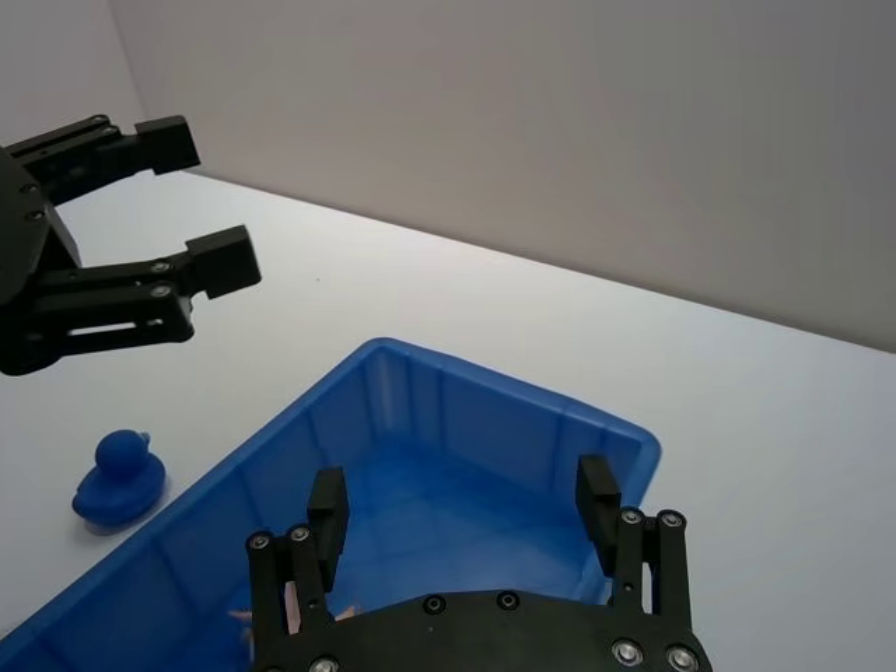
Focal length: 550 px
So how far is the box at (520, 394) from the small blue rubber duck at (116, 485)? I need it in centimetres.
Around 23.6 centimeters.
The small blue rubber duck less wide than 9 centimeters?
yes
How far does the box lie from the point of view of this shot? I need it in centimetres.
About 29.8 centimeters.
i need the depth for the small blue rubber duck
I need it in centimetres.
Close to 31.5 centimeters.
